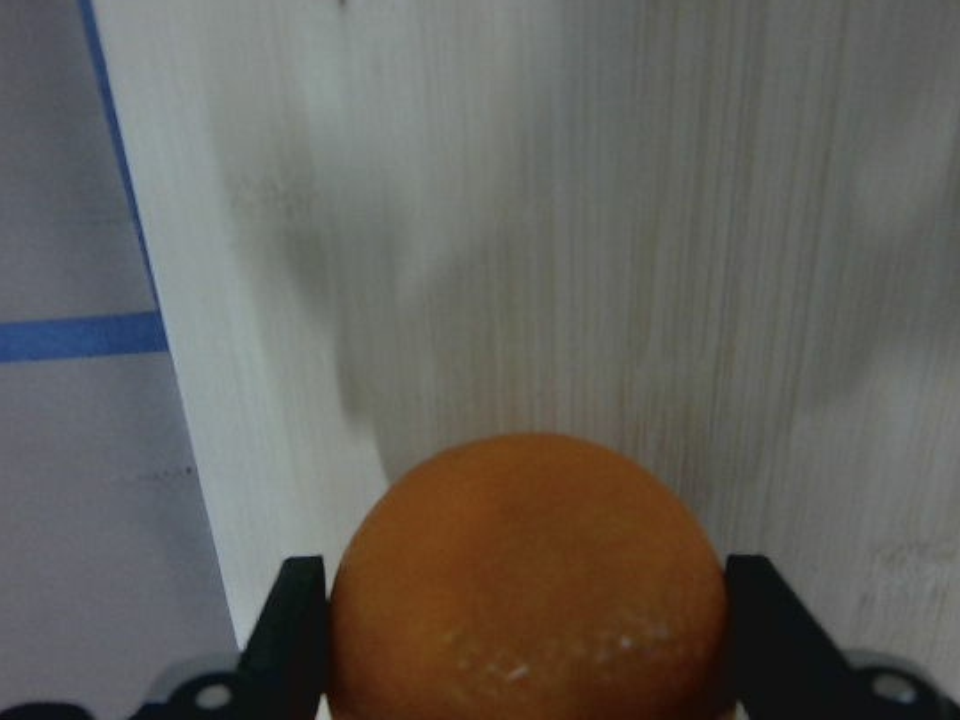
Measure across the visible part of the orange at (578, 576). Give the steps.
Physical span ≈ 6.1 cm
Endpoints: (336, 576), (720, 576)
Apparent span = 720 − 336 = 384 px
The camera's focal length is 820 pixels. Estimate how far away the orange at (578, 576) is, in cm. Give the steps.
Depth = focal length × physical span ÷ apparent span = 820 × 6.1 ÷ 384 = 13.0 cm
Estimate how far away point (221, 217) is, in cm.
15.2
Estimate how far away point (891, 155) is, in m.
0.146
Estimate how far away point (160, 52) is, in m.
0.140
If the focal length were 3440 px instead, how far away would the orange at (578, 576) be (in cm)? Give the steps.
Depth = focal length × physical span ÷ apparent span = 3440 × 6.1 ÷ 384 = 54.6 cm
